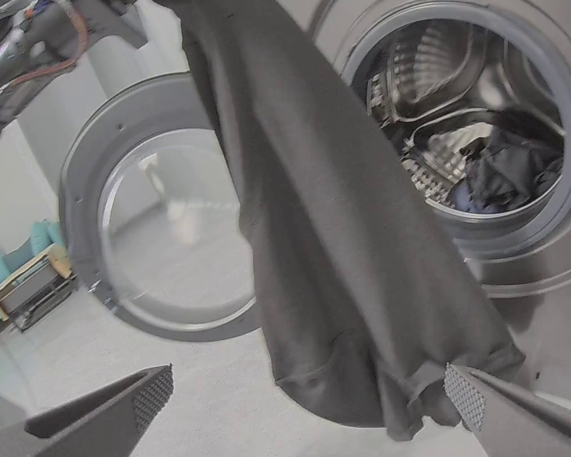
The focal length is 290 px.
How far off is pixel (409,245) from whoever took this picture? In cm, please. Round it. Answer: approximately 22 centimeters
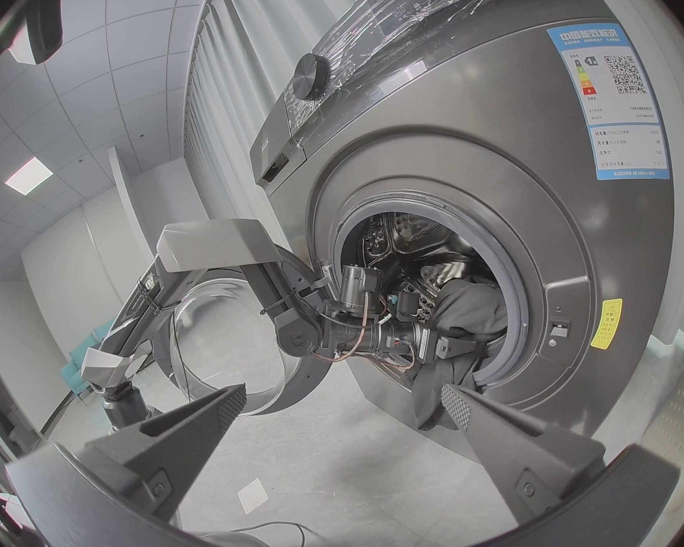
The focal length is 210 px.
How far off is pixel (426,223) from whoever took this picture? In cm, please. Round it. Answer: approximately 53 centimeters
